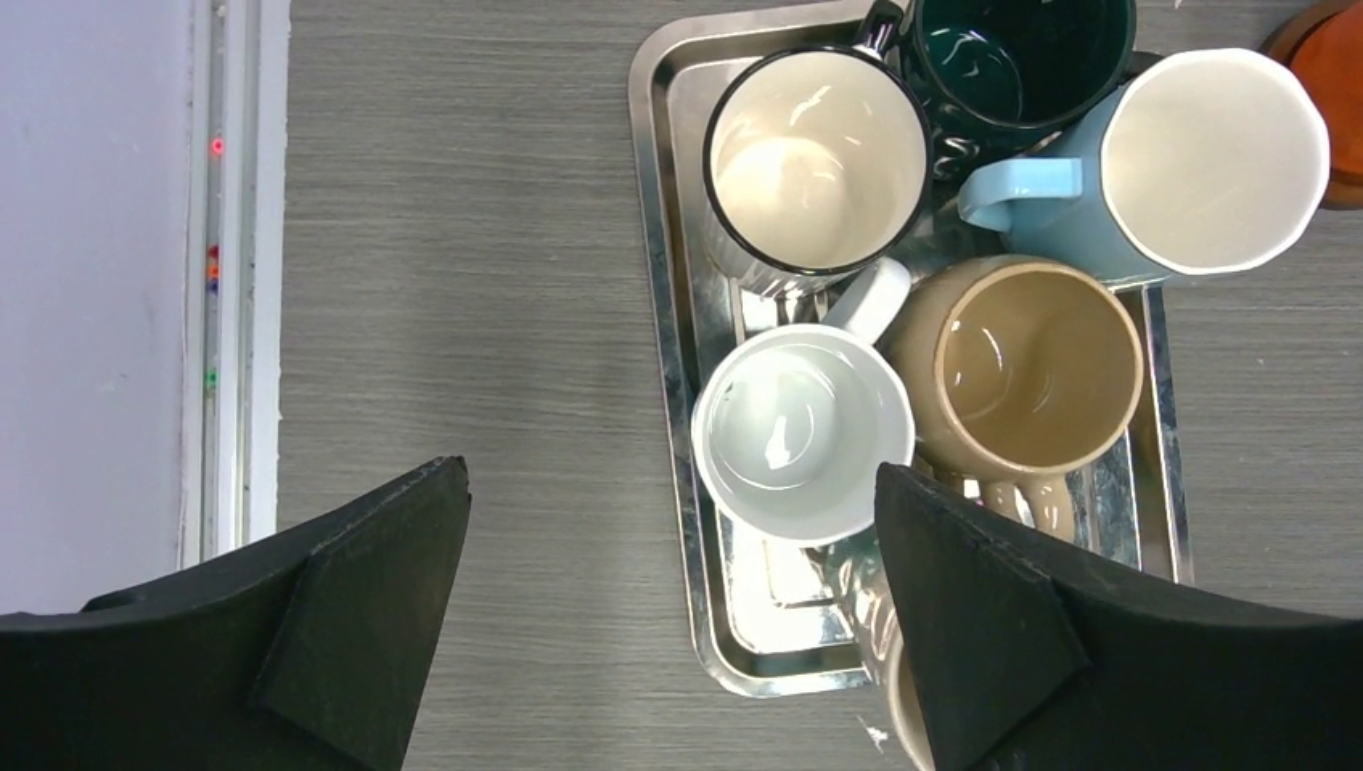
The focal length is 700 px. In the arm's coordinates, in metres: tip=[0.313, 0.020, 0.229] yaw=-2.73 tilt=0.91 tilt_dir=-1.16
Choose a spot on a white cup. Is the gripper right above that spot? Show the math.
White cup: at (802, 418)
Where the gripper would land: (675, 440)
Offset right in the picture ≈ 0.064 m
Offset up in the picture ≈ 0.011 m
Picture right, in the arm's axes = (cos(yaw), sin(yaw)) = (cos(-2.73), sin(-2.73)) = (-0.916, -0.400)
Picture up, in the arm's axes = (-sin(yaw), cos(yaw)) = (0.400, -0.916)
Move = offset right × picture right + offset up × picture up = 0.064 × (-0.916, -0.400) + 0.011 × (0.400, -0.916) = (-0.054, -0.036) m
New position = tip + move = (0.313, 0.020) + (-0.054, -0.036) = (0.259, -0.016) m
Distance to move = √((-0.054)² + (-0.036)²) = 0.065 m
Lined up (within 0.02 m)? 0.065 ≥ 0.02, so no
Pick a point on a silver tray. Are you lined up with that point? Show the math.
Silver tray: at (769, 627)
Where the gripper would land: (675, 440)
Offset right in the picture ≈ 0.049 m
Offset up in the picture ≈ -0.099 m
Picture right, in the arm's axes = (cos(yaw), sin(yaw)) = (cos(-2.73), sin(-2.73)) = (-0.916, -0.400)
Picture up, in the arm's axes = (-sin(yaw), cos(yaw)) = (0.400, -0.916)
Move = offset right × picture right + offset up × picture up = 0.049 × (-0.916, -0.400) + (-0.099) × (0.400, -0.916) = (-0.084, 0.071) m
New position = tip + move = (0.313, 0.020) + (-0.084, 0.071) = (0.229, 0.091) m
Distance to move = √((-0.084)² + 0.071²) = 0.110 m
Lined up (within 0.02 m)? 0.110 ≥ 0.02, so no
